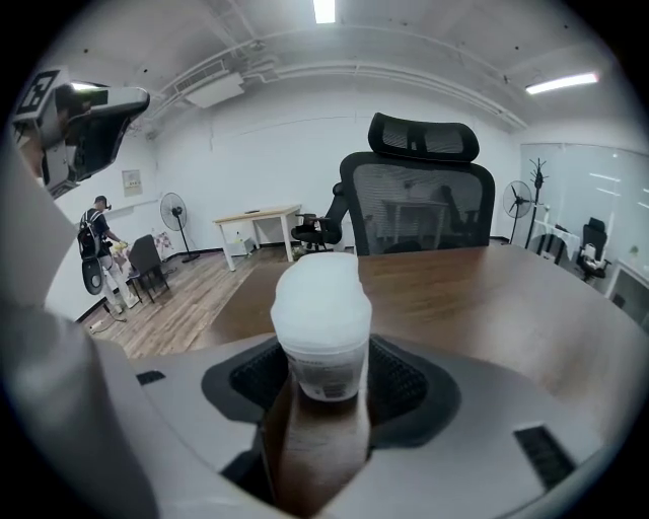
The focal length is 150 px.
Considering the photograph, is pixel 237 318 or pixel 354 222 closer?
pixel 237 318

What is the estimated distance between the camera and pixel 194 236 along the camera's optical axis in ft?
8.848

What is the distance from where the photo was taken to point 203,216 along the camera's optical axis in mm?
2526

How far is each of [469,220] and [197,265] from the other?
3.364 metres

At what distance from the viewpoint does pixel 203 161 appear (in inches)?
82.43

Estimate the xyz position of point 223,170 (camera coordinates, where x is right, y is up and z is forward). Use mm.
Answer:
(-1878, 1602, 2193)

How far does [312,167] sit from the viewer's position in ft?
7.230

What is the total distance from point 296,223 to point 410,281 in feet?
8.014

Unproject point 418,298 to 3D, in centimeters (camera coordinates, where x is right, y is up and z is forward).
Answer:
(11.8, -5.1, 18.3)

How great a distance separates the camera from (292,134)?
1.980 meters

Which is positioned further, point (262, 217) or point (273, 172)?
point (273, 172)

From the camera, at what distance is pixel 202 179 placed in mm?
2236

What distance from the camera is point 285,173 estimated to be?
7.380 ft

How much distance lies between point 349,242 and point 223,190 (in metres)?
2.478

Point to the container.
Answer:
(320, 303)

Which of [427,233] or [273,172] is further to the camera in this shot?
[273,172]

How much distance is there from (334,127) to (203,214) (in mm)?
2901

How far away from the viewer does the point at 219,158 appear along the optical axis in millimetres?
2098
